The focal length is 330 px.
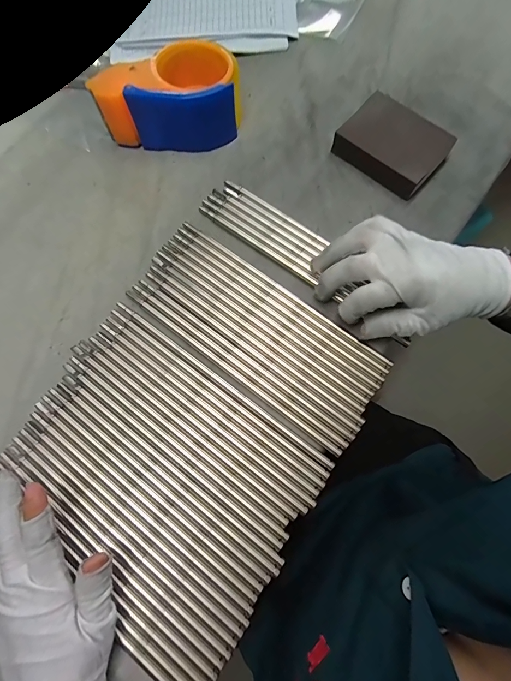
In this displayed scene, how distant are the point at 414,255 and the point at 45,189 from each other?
1.228 feet

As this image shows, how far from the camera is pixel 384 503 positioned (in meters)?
0.294

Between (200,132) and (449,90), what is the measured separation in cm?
27.6

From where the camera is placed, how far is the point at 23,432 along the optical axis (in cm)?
28.1

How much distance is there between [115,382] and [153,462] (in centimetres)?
7.7

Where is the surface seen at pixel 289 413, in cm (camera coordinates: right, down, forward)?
(2.9, 6.2, 27.4)

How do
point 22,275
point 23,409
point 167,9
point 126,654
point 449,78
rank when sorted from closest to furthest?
point 126,654 → point 23,409 → point 22,275 → point 449,78 → point 167,9

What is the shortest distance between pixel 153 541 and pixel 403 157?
0.399 m

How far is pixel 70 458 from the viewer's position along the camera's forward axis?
0.272 metres

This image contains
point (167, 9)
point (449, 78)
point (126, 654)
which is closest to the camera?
point (126, 654)

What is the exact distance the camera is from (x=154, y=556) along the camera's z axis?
0.251 m

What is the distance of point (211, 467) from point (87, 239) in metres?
0.252

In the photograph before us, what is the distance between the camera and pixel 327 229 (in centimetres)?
31.9

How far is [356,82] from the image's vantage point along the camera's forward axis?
36.6cm

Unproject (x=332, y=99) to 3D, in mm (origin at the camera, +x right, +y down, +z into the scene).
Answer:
(86, -267, 361)

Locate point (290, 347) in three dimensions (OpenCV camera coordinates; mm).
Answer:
(31, 6, 286)

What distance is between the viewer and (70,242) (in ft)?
1.076

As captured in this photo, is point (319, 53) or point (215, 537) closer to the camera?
point (215, 537)

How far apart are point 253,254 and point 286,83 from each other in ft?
0.729

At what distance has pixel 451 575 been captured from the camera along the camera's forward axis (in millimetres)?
175

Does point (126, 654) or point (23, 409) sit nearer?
point (126, 654)

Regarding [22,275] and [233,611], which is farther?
[22,275]

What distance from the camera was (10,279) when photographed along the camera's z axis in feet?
1.053
